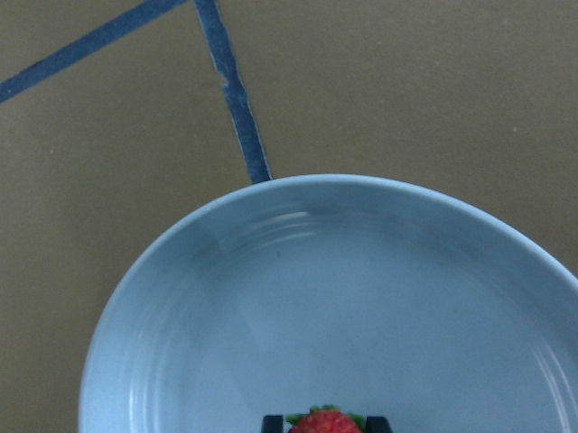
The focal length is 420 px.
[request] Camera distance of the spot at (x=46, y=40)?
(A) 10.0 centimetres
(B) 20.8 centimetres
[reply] B
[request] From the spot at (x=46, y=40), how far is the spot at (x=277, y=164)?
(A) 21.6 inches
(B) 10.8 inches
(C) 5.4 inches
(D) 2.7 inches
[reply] C
